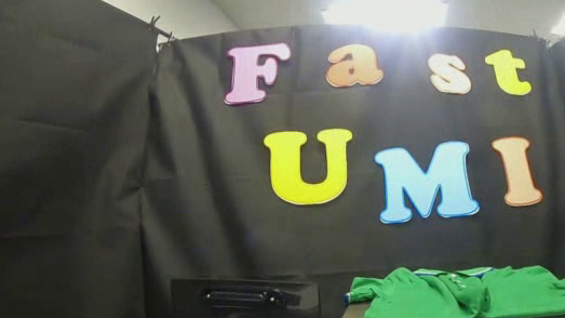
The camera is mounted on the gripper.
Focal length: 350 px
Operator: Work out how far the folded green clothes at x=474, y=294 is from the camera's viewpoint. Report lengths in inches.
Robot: 14.6 in, roughly.
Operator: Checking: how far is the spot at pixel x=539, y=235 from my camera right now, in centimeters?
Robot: About 98.2 cm from the camera.
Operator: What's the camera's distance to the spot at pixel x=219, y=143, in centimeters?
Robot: I'd say 131.0 cm.
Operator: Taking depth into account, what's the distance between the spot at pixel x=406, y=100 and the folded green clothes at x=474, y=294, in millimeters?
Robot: That's roughly 1067 mm.
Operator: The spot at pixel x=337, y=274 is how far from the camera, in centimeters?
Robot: Roughly 113.7 cm.
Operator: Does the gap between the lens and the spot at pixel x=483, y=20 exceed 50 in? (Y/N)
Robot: Y
